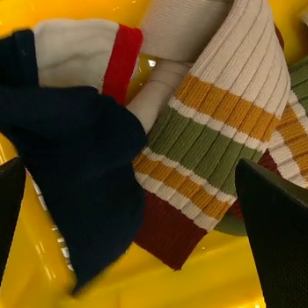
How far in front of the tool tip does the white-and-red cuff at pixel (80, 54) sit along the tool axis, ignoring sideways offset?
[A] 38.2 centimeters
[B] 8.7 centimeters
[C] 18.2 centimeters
B

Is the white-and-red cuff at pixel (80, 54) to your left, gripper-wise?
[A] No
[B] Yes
B

